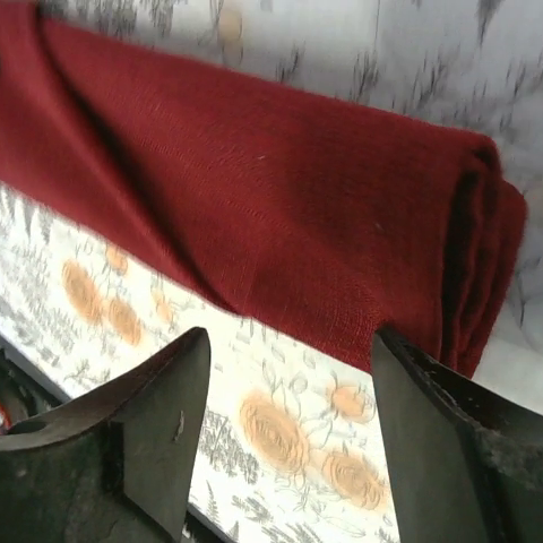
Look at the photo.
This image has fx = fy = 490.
- the cloth at x=329, y=212 distance from fingertips: 4.1 centimeters
